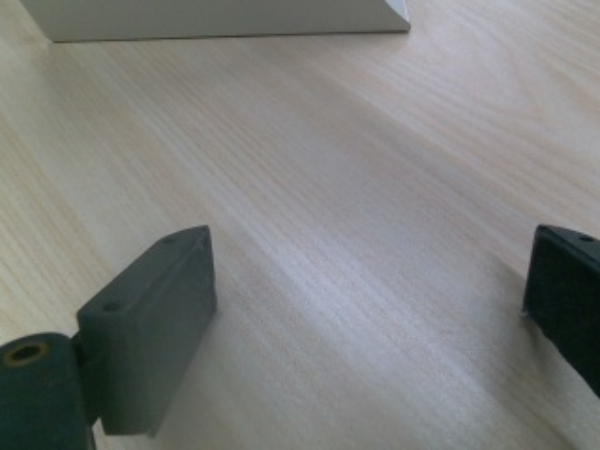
Is it the case that point <509, 49> is closer to the camera than point <293, 377>? True or false?
Answer:
False.
Is it the case that point <454, 42> is closer to the camera than point <115, 195>? True or false?
Answer:
False.
Is it the case that point <434, 314> is closer to the camera than point <27, 27>? True or false?
Answer:
True.
Compute the depth of point <60, 68> in camera coordinates.
Answer:
Close to 0.155 m.
